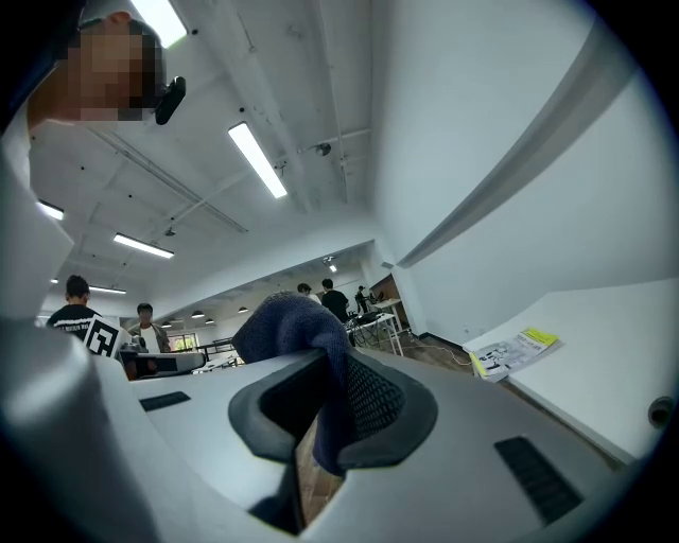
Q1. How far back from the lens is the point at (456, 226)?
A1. 1.25 m

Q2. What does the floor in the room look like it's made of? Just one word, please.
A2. Wood

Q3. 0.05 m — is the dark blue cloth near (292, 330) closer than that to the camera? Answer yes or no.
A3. No

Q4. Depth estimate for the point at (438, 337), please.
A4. 2.23 m

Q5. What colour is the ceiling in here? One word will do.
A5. White

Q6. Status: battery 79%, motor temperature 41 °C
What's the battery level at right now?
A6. 79%

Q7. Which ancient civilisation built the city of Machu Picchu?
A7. The Inca

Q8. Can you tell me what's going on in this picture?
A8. A gripper is holding a piece of dark blue fabric in a bright white room with several people and desks in the background.

